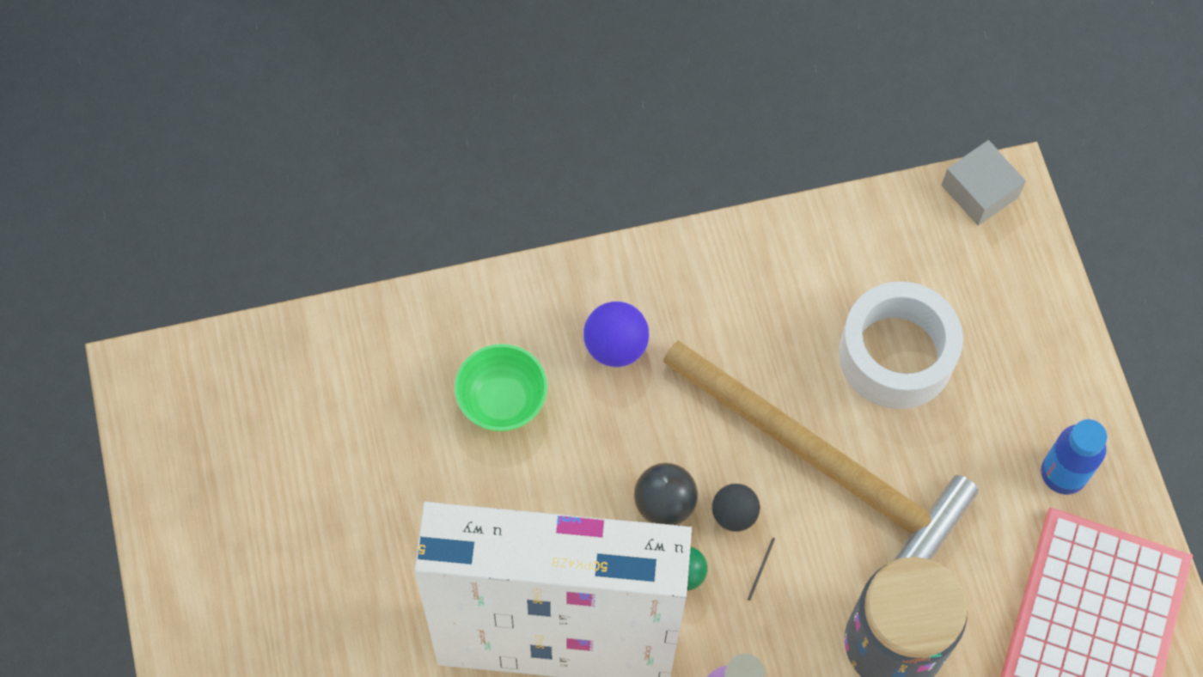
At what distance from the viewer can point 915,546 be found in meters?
1.74

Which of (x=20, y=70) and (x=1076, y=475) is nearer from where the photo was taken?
(x=1076, y=475)

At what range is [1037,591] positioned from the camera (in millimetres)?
1740

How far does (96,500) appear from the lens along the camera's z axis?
269.1 centimetres

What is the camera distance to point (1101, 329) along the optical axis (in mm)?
1855

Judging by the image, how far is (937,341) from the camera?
1835 millimetres

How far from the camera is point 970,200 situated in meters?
1.88

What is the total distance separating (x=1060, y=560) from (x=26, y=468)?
4.994 ft

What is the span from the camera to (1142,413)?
276.3cm

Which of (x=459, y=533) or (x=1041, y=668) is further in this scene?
(x=1041, y=668)

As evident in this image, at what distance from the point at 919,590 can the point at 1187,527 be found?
1.20 metres

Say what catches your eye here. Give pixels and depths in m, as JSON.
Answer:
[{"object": "hammer", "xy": [832, 459], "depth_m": 1.773}]

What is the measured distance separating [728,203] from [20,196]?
3.345ft

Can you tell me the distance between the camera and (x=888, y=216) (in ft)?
6.23

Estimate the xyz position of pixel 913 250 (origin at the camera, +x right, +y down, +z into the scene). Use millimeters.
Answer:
(295, -83, 1884)

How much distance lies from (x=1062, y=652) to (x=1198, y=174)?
1.38m

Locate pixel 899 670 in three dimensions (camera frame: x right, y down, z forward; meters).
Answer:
(0.246, 0.274, 1.646)

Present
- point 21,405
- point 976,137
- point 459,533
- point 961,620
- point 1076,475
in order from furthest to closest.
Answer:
point 976,137 → point 21,405 → point 1076,475 → point 961,620 → point 459,533
